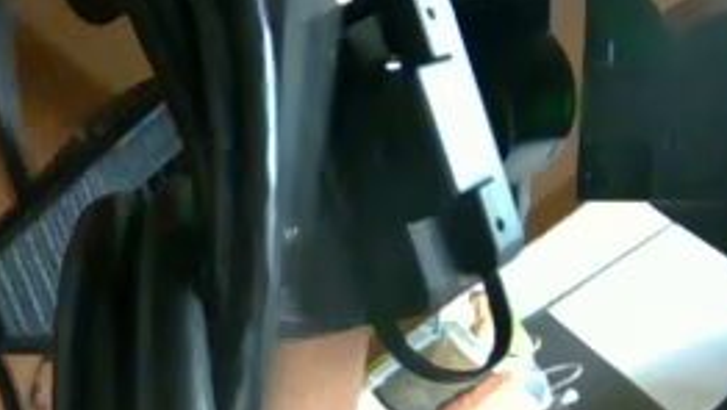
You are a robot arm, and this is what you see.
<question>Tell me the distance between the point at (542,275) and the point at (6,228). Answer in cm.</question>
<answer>That's roughly 259.1 cm.</answer>
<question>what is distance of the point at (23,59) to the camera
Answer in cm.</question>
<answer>About 77.4 cm from the camera.</answer>
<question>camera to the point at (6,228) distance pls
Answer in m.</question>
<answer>Around 0.153 m.</answer>
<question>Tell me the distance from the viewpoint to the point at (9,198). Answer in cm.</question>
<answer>I'd say 62.4 cm.</answer>
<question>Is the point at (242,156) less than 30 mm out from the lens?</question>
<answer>nope</answer>
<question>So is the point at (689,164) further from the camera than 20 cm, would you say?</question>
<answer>yep</answer>
